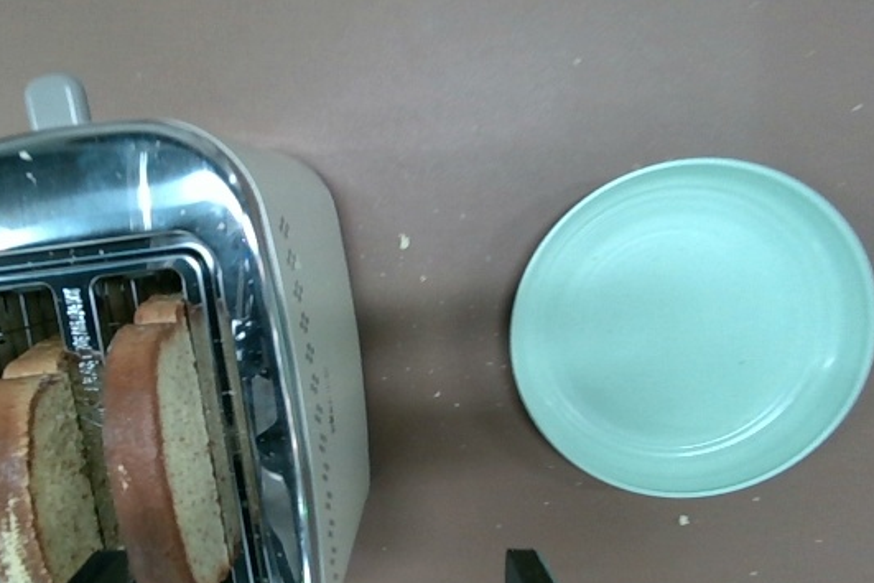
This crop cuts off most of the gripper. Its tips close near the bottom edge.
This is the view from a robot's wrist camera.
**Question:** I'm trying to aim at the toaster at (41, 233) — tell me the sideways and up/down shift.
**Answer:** 10.7 centimetres to the left and 8.8 centimetres up should do it.

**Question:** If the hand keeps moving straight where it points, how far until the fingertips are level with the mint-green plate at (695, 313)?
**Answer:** 22.1 centimetres from the fingertips.

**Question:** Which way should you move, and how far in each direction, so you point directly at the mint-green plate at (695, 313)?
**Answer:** Slide 21.1 centimetres to the right and 4.8 centimetres up.

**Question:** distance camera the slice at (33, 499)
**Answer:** Looks like 20.8 centimetres.

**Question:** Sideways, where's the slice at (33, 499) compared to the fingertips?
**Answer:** Roughly 9.7 centimetres to the left for the slice at (33, 499).

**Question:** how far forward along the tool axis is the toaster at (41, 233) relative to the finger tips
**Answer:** The toaster at (41, 233) is 7.7 centimetres ahead.

